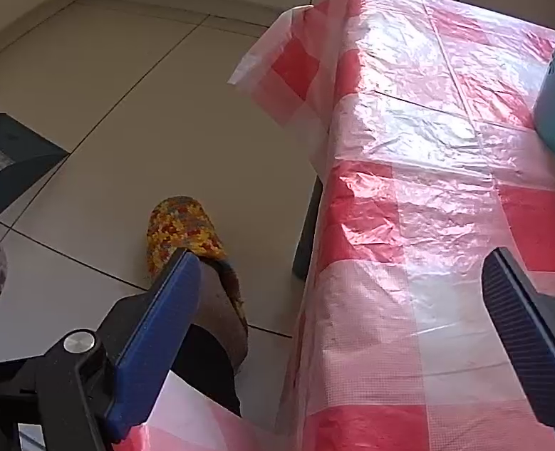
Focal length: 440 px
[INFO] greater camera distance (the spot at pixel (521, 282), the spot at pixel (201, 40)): spot at pixel (201, 40)
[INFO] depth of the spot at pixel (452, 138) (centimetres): 22
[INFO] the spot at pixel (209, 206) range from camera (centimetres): 74
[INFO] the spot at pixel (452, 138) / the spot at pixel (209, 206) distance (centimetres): 56
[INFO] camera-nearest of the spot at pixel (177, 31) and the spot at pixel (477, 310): spot at pixel (477, 310)
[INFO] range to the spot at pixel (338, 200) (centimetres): 18
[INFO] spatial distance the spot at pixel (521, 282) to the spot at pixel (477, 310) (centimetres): 6
